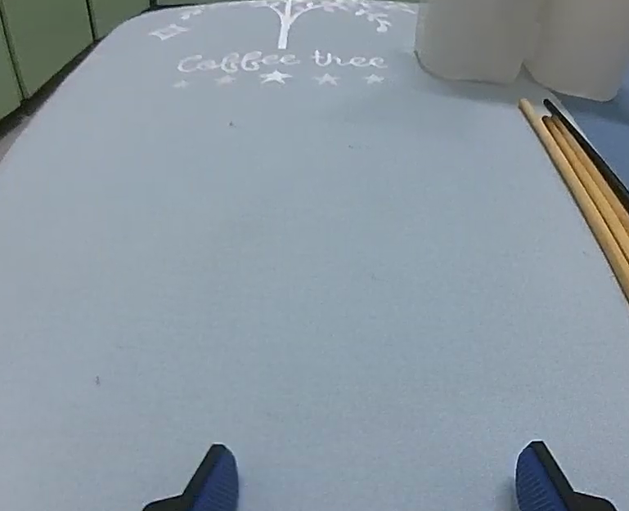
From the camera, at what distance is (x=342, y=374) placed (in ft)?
0.47

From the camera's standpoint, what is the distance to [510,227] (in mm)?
191

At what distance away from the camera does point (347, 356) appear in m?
0.15

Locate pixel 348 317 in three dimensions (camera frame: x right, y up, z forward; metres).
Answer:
(0.011, -0.020, 0.160)

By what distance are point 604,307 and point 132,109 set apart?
0.26 m

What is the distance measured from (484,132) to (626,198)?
0.08m

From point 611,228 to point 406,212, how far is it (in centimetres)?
9.1

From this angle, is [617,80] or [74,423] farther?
[617,80]

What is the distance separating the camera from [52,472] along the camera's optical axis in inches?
4.75

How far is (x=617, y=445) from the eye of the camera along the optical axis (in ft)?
0.40

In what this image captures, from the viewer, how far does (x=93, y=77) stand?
305 millimetres

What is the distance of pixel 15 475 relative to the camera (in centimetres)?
11.9

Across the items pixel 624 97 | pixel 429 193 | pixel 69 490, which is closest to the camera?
pixel 69 490

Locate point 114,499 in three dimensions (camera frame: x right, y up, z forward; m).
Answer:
(-0.056, -0.063, 0.116)

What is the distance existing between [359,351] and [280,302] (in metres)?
0.03

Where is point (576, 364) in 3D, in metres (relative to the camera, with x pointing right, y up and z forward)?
(0.085, -0.034, 0.145)

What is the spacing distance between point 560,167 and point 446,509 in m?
0.18

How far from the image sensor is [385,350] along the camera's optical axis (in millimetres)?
150

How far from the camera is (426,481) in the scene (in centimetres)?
12.0

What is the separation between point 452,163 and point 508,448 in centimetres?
13.8

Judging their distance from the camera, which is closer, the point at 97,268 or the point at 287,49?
the point at 97,268

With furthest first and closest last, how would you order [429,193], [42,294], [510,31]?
1. [510,31]
2. [429,193]
3. [42,294]

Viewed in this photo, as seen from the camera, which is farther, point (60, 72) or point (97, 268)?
point (60, 72)
